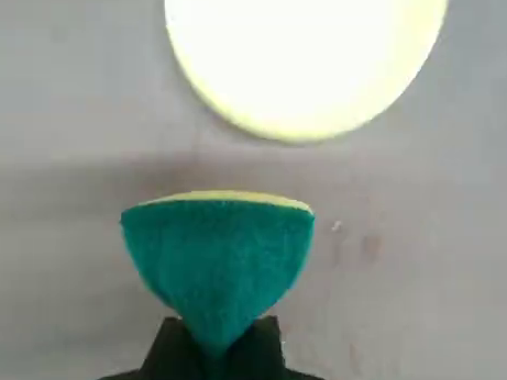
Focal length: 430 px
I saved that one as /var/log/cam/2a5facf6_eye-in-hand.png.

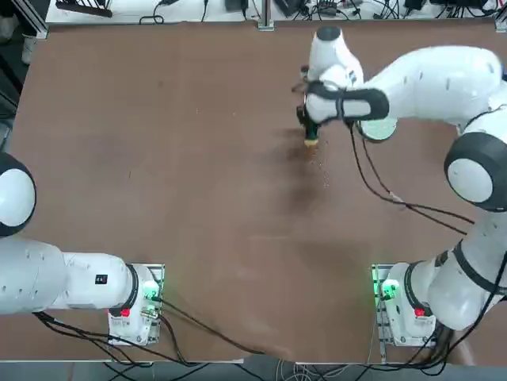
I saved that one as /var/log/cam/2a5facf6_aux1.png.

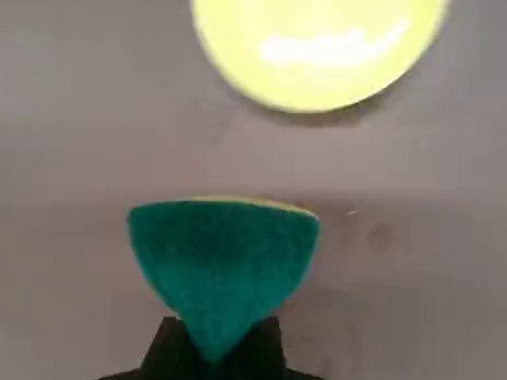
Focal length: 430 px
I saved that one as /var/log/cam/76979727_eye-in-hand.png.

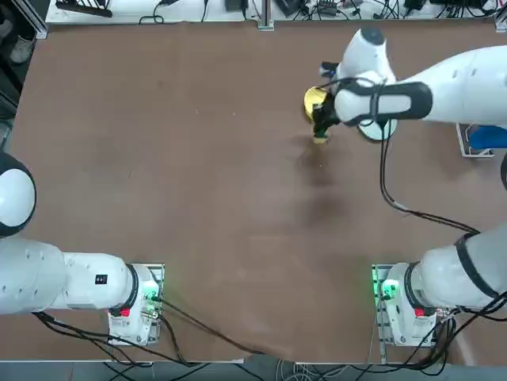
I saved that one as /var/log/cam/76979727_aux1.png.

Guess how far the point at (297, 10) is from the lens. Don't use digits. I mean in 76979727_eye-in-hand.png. nine inches
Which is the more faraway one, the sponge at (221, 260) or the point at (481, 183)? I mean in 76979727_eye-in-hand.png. the point at (481, 183)
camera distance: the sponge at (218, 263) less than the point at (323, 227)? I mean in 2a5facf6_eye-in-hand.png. yep
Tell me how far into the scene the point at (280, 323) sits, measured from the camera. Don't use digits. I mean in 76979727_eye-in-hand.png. eleven inches
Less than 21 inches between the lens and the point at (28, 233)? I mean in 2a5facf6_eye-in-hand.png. yep
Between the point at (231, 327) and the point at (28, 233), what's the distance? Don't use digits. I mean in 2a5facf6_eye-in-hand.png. seven inches
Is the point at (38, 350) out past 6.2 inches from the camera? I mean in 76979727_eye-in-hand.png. yep
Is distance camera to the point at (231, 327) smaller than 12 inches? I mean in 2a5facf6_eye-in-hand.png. yep
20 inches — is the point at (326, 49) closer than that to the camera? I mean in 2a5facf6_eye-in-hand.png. yep
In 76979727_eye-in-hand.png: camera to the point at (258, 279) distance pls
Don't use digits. five inches
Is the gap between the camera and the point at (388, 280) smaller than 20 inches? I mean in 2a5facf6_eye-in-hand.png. yep
